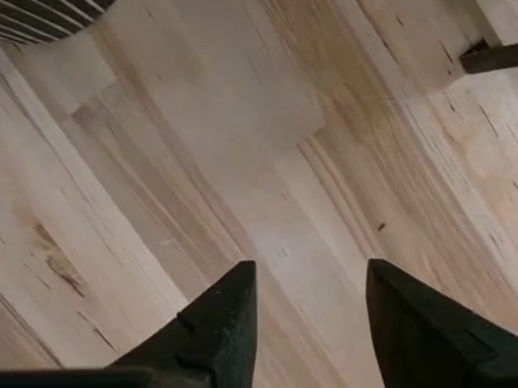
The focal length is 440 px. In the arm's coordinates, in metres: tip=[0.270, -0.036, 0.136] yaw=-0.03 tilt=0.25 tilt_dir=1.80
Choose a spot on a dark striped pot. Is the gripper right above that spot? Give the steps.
Dark striped pot: at (26, 0)
Where the gripper would land: (309, 207)
Error right in the picture ≈ -0.122 m
Error up in the picture ≈ 0.094 m
Picture right, in the arm's axes = (cos(yaw), sin(yaw)) = (cos(-0.03), sin(-0.03)) = (1.000, -0.030)
Picture up, in the arm's axes = (-sin(yaw), cos(yaw)) = (0.030, 1.000)
Move = error right · picture right + error up · picture up = -0.122 · (1.000, -0.030) + 0.094 · (0.030, 1.000) = (-0.119, 0.098) m
New position = tip + move = (0.270, -0.036) + (-0.119, 0.098) = (0.151, 0.062) m
Distance to move = √((-0.119)² + 0.098²) = 0.154 m
Lined up (within 0.02 m)? 0.154 ≥ 0.02, so no
